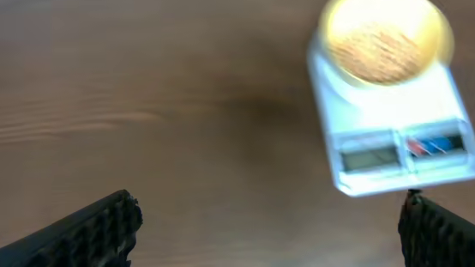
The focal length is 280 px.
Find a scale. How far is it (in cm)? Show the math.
Location: (401, 139)
Edge pixels: (321, 123), (458, 93)
Size in the image = sqrt((458 - 321)^2 + (123 - 93)^2) = 140 px
True size: about 15.8 cm
Depth = focal length * true size / size in the image = 280 * 15.8 / 140 = 31.6 cm
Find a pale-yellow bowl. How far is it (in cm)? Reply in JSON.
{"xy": [378, 2], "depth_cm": 30.3}
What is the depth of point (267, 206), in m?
0.305
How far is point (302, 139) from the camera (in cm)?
32.8
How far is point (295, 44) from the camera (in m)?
0.372
